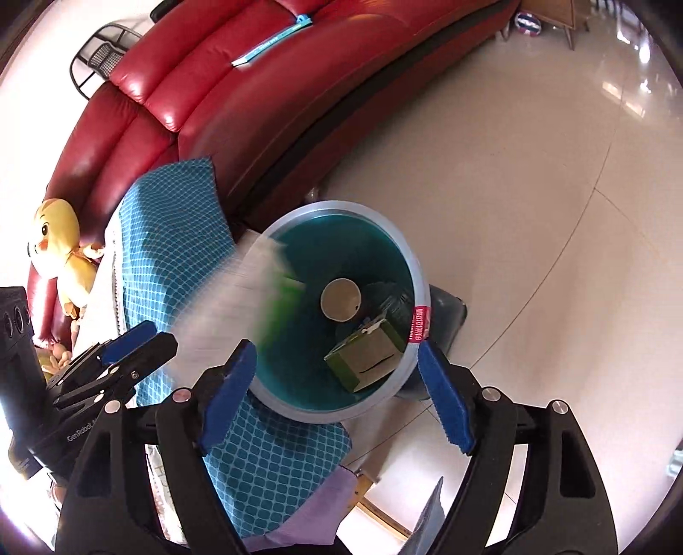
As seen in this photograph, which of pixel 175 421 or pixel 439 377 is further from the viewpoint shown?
pixel 439 377

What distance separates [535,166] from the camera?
56.3 centimetres

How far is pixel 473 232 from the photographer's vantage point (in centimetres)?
61.5

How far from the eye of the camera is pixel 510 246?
0.56m

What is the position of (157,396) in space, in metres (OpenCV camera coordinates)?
(-0.222, 0.149, 0.243)

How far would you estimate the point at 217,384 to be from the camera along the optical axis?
0.08 metres

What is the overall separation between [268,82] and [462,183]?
0.59m

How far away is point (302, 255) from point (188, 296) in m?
0.17

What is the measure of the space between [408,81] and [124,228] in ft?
2.79

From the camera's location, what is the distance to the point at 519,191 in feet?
1.89

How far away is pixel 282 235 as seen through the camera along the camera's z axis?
0.32m

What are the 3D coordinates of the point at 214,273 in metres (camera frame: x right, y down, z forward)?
(-0.183, -0.004, 0.360)

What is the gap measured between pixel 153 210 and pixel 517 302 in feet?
2.59

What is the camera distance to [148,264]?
30.3cm

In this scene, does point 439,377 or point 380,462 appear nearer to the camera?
point 439,377

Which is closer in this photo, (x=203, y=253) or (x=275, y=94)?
(x=203, y=253)

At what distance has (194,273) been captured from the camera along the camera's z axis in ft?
1.07
